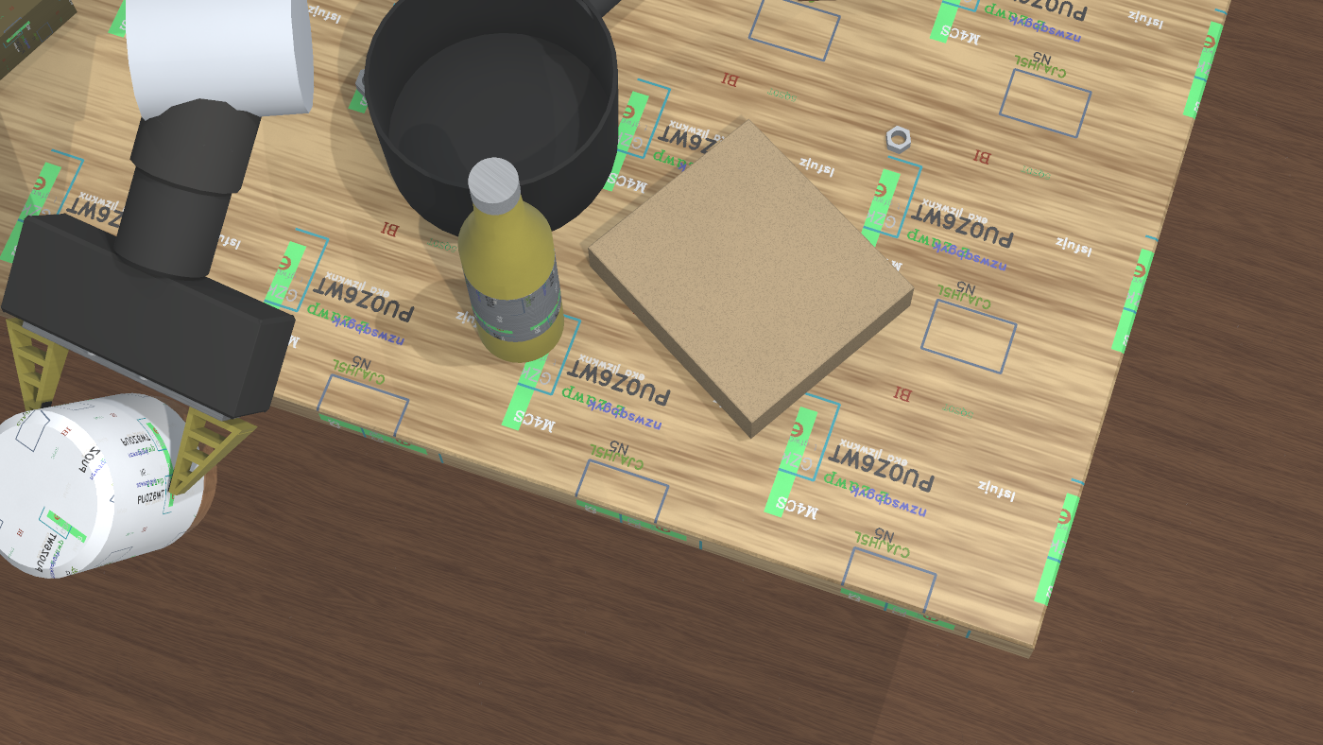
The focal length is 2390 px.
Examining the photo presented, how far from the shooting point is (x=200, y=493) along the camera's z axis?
128.1cm

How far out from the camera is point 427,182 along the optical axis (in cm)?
158.1

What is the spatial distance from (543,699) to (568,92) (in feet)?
2.881

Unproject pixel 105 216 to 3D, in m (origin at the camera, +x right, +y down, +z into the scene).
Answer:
(-0.388, -0.109, 1.667)

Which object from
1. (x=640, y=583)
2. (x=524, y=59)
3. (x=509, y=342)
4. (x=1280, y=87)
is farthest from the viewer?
(x=1280, y=87)

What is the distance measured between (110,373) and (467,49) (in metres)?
0.956

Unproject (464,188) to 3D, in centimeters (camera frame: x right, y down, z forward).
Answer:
(-12.9, -12.1, 156.7)

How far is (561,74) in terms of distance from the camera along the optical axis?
1.695 meters

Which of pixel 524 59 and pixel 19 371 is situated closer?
pixel 19 371

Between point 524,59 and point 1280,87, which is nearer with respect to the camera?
point 524,59

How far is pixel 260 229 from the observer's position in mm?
1662

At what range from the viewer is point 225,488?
8.113 ft

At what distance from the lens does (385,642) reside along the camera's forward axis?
2.414m

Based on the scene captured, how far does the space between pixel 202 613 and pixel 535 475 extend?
93.1 cm

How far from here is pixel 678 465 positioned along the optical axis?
1.598m

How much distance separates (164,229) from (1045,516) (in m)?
0.651

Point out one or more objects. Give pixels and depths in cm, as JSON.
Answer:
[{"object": "pot", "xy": [495, 101], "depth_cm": 168.8}, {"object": "bottle", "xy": [509, 267], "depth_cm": 148.2}]
